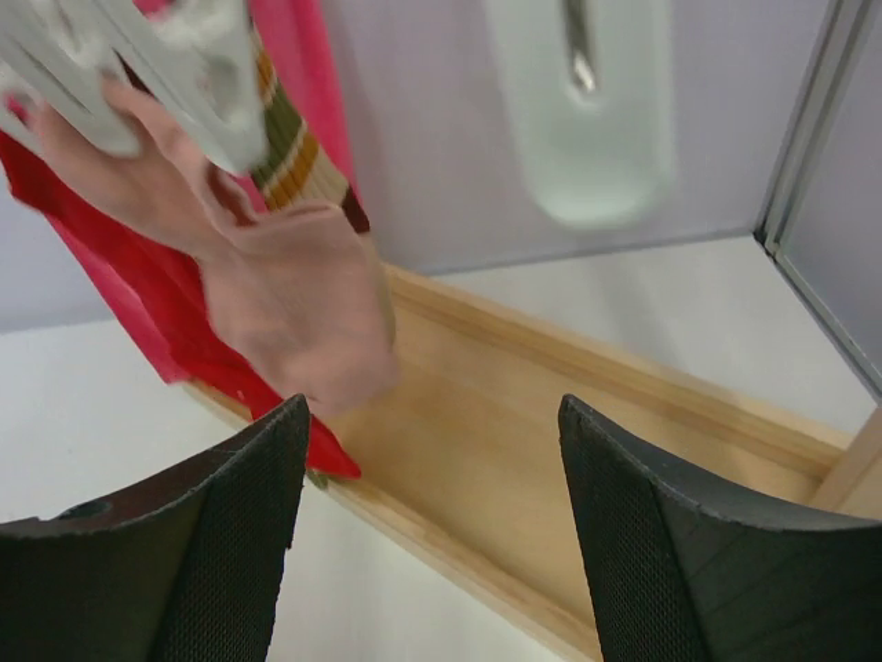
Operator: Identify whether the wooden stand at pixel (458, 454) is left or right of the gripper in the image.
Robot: right
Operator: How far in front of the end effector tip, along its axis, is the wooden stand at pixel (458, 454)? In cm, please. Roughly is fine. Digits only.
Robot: 15
